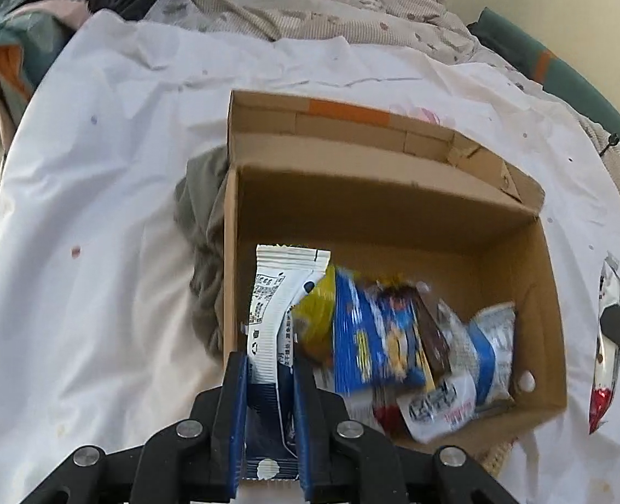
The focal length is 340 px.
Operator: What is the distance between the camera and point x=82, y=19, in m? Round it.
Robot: It's 0.31 metres away.
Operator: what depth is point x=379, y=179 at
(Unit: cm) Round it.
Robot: Maybe 22 centimetres.
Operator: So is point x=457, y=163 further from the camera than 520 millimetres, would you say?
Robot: no
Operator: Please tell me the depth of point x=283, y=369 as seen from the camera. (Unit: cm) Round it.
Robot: It's 10 centimetres away.
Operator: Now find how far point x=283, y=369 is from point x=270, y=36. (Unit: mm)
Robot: About 799 millimetres, straight-line.
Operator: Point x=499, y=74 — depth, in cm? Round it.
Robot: 76 centimetres from the camera.
